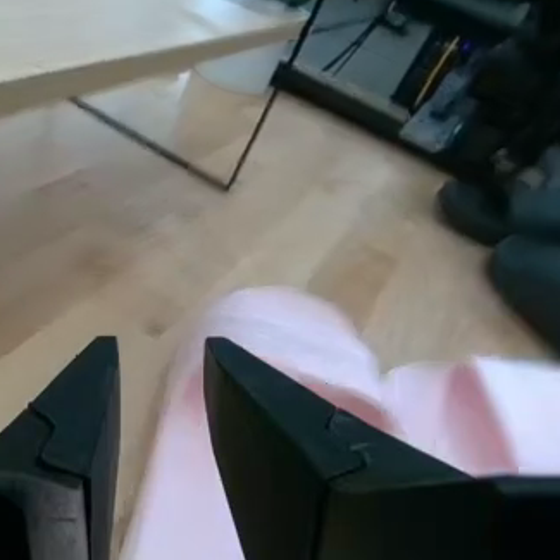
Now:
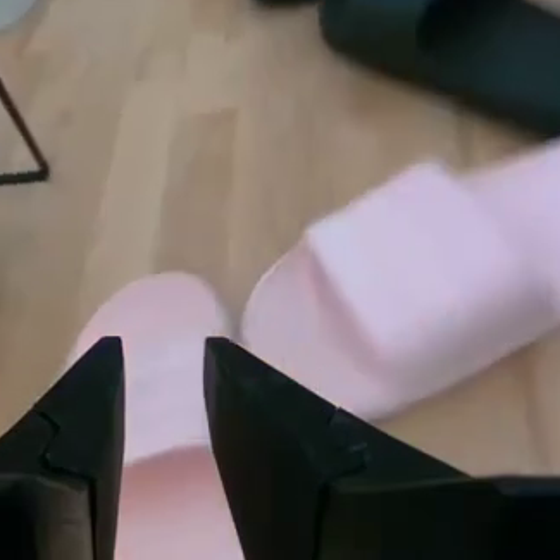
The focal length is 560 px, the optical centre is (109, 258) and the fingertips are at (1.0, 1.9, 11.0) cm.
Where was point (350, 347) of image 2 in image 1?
[483, 447]
